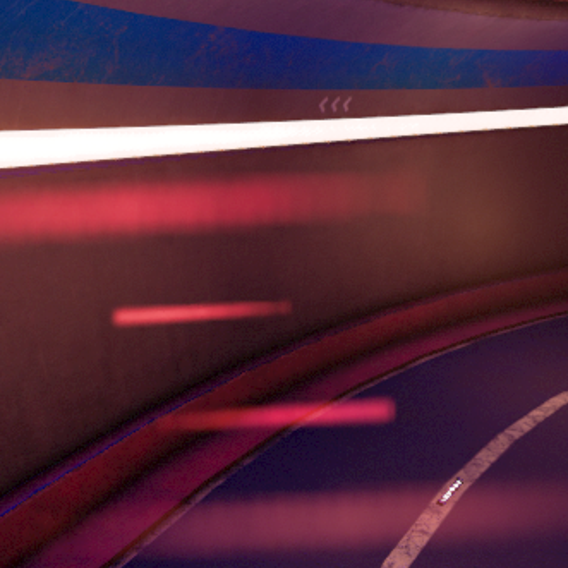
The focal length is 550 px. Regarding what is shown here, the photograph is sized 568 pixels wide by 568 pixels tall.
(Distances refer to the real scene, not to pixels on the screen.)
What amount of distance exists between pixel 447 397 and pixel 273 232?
764 centimetres

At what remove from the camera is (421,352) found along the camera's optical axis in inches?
838

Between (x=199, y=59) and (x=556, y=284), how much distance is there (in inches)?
829

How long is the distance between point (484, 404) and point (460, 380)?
1845mm

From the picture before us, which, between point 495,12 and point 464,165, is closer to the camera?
point 495,12

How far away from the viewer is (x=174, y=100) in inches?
528

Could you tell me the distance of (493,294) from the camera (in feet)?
84.1

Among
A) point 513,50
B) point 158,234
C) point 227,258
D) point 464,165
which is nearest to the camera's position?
point 158,234

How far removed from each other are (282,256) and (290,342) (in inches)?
121

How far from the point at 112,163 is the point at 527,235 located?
67.0ft

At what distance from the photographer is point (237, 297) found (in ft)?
55.4

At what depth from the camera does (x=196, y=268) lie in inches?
604

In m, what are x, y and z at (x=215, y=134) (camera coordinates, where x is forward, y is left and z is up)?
(15.80, 1.97, 4.03)

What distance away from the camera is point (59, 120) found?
11021mm

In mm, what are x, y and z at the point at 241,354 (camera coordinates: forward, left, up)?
(17323, 1406, -2309)

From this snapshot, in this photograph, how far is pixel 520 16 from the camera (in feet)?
62.7

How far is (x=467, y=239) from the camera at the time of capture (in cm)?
2484

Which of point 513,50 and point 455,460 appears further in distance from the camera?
point 513,50

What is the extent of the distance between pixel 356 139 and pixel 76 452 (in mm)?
14087

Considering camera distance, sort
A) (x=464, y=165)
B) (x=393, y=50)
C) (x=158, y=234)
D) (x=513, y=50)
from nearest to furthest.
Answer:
(x=158, y=234) → (x=393, y=50) → (x=513, y=50) → (x=464, y=165)

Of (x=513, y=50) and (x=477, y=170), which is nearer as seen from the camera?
(x=513, y=50)

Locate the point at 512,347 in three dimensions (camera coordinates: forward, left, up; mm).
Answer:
(21909, -8694, -2590)

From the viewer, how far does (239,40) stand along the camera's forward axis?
13689 millimetres
